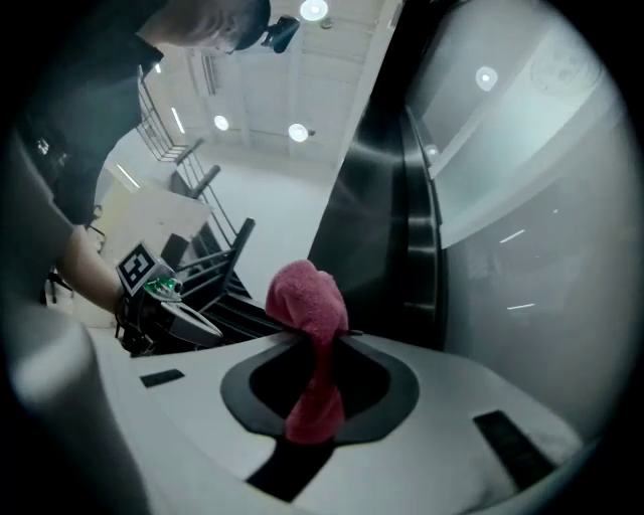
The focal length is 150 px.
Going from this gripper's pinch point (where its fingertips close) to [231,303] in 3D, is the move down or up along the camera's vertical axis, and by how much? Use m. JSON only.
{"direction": "down", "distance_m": 0.658}

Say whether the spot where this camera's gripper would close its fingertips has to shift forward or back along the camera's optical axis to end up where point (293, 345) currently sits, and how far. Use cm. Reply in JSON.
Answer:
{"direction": "back", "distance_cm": 3.2}

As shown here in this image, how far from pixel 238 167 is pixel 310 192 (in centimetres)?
232.9

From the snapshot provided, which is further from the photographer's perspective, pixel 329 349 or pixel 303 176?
pixel 303 176

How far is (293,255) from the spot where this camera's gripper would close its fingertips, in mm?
3241

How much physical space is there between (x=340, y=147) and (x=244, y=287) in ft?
14.290

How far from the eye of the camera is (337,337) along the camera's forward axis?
9.3 centimetres

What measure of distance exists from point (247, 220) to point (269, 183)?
6.877 feet

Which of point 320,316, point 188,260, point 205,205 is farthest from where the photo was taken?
point 188,260

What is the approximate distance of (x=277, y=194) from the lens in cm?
375.5

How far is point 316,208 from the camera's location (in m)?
3.797

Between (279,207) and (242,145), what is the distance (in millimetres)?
3061

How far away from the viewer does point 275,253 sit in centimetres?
324.8

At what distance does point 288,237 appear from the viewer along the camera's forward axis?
3.405m

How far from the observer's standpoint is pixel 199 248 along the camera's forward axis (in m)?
2.125

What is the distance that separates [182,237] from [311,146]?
4.441 m

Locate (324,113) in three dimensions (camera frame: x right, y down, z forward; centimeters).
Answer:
(1.0, -366.4, 313.7)

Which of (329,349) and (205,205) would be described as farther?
(205,205)

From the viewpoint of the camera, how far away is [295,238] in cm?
342.0

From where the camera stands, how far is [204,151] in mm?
3782

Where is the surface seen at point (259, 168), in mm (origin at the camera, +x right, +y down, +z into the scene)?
(-1909, -2488, 3927)

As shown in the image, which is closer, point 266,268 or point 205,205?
point 205,205

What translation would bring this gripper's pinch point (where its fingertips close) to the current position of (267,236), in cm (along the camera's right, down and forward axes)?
(-129.9, -42.4, 323.9)

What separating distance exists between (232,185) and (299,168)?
6.519 feet

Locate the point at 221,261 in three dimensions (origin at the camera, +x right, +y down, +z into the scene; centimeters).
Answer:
(-151.6, 11.9, 200.3)

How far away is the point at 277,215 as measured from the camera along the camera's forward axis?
3.556m

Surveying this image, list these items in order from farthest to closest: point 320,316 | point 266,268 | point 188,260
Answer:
point 266,268
point 188,260
point 320,316
